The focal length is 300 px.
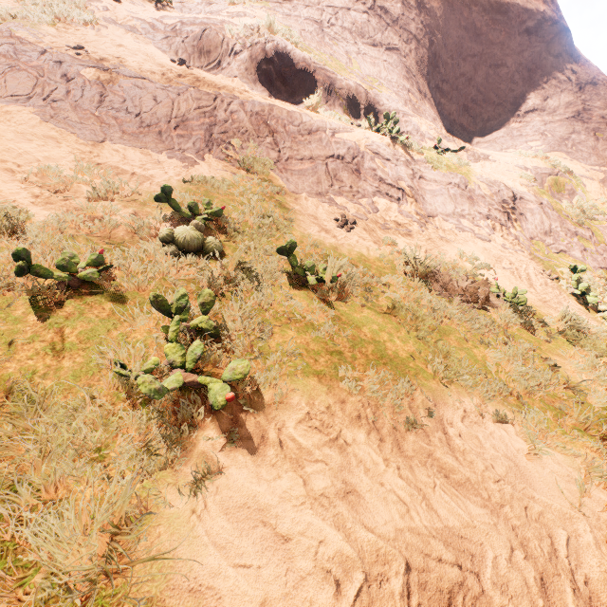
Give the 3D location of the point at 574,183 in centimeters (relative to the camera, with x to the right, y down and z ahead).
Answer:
(850, -377, 953)

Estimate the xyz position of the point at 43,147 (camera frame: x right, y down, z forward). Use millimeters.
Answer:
(-3947, -2365, 4602)

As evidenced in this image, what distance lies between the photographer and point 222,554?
4.32 ft

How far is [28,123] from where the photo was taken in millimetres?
4996

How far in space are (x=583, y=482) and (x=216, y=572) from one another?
2.49 m

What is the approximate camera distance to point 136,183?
4527mm

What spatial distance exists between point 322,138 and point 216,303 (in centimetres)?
506

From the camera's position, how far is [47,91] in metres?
5.38

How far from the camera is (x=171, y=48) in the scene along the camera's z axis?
7.76 metres

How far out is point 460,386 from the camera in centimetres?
279

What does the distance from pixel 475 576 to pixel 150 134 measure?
23.2 feet

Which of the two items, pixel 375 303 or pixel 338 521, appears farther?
pixel 375 303

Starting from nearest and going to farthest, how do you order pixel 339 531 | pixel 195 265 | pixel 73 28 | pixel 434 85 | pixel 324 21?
pixel 339 531, pixel 195 265, pixel 73 28, pixel 324 21, pixel 434 85

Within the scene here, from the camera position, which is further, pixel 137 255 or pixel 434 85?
pixel 434 85

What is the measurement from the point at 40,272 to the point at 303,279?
236 centimetres

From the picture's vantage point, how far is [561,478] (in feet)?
7.22

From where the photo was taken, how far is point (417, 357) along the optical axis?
302 centimetres

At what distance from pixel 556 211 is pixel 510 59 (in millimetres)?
10120

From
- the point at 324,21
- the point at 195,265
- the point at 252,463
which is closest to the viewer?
the point at 252,463

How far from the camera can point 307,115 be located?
21.2 ft

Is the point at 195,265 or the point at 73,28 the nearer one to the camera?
the point at 195,265

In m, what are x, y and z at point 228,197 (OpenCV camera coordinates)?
(-1.21, -1.69, 4.86)

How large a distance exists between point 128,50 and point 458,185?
8.10m
